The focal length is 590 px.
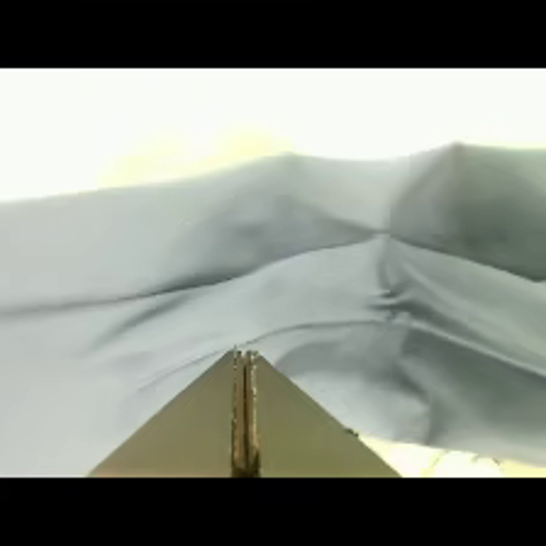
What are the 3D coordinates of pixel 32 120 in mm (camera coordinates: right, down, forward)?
(-85, -62, 225)

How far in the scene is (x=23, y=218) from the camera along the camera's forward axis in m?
0.234

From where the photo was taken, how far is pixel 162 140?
0.840ft

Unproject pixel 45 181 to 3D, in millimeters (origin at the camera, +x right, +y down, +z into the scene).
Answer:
(-84, -40, 234)

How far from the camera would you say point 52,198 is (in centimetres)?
23.7

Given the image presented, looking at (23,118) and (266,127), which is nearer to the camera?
(23,118)

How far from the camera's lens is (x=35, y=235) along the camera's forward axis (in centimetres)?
23.9

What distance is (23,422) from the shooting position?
260 mm

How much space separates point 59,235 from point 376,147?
0.178 m

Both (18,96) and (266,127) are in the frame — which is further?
(266,127)

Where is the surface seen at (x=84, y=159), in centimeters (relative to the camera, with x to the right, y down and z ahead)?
(-7.0, -5.0, 23.9)

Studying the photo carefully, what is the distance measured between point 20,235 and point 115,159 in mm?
50

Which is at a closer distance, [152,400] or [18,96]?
[18,96]

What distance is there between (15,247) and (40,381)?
6.3 cm

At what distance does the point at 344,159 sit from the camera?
1.037 ft

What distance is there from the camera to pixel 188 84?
10.13 inches

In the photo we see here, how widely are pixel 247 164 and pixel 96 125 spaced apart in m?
0.076

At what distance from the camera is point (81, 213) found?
0.246 meters

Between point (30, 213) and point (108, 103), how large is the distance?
55 mm

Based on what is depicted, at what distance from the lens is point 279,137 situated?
0.290 m

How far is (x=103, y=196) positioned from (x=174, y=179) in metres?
0.034
